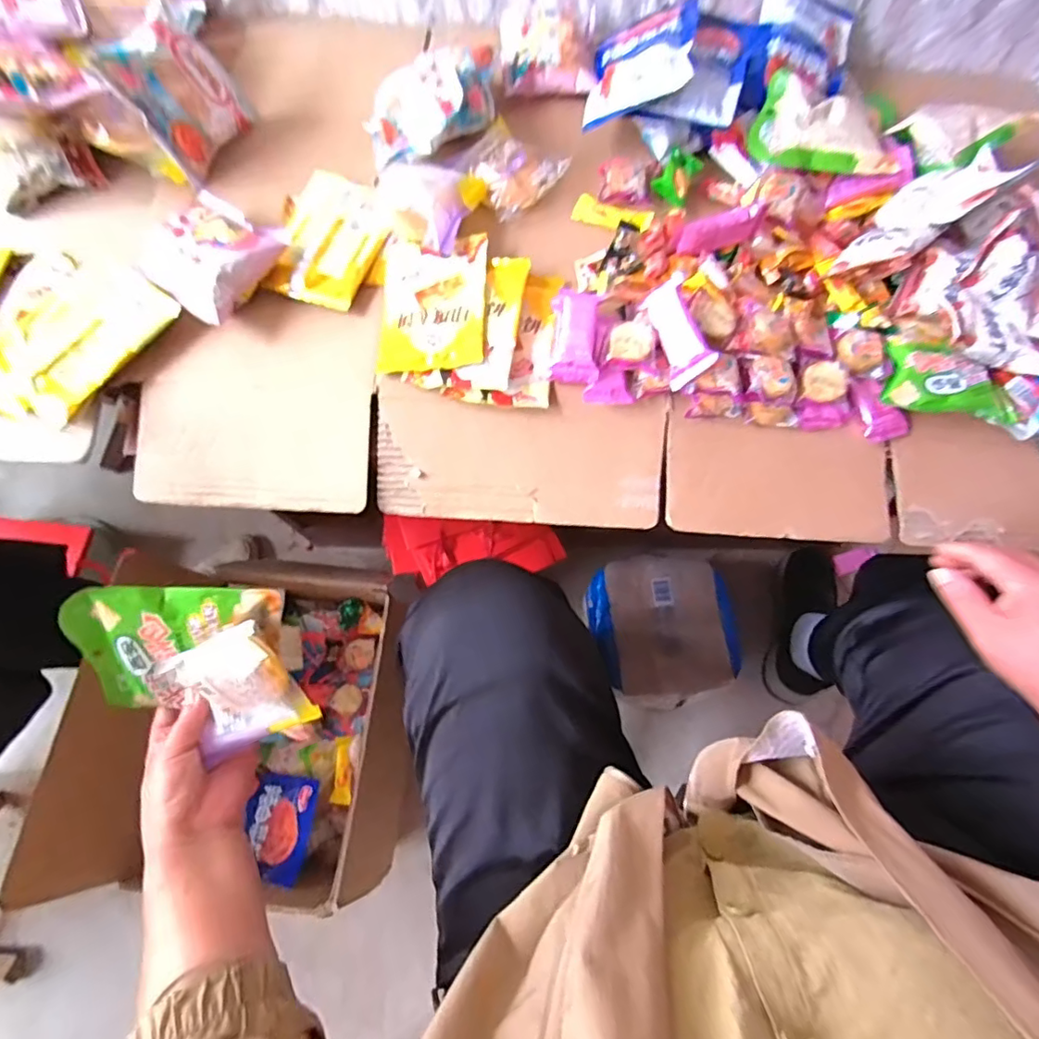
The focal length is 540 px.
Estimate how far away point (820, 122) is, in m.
0.57
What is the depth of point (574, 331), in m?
0.51
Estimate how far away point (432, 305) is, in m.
0.53
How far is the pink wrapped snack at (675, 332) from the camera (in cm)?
50.8
